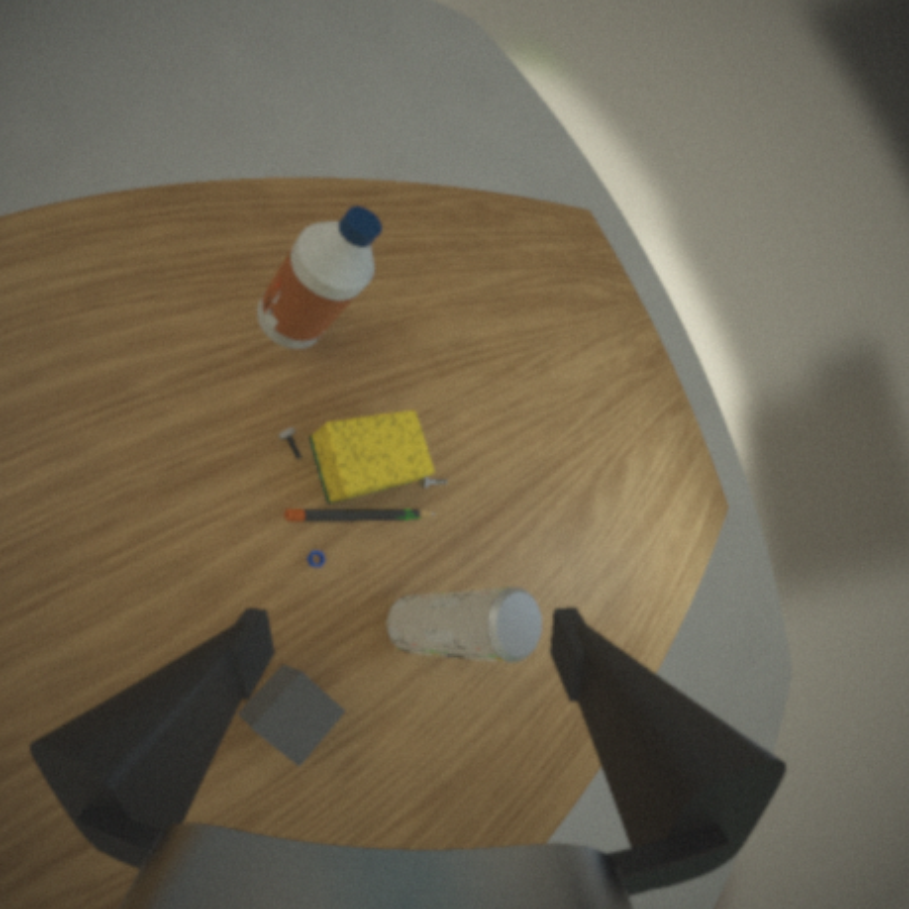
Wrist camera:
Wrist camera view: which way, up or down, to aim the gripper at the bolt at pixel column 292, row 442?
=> Camera frame says up.
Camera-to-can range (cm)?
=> 29.6 centimetres from the camera.
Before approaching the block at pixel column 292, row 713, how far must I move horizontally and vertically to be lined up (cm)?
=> About 9.1 centimetres to the left and 13.9 centimetres down.
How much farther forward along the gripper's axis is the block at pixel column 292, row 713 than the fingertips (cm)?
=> 11.5 centimetres.
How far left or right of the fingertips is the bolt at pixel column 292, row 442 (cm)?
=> Maybe 11.0 centimetres to the left.
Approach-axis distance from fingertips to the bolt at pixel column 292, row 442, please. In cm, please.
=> About 23.8 centimetres along the axis.
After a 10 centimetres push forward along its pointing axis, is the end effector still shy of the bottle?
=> yes
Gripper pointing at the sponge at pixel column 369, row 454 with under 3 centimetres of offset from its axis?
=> no
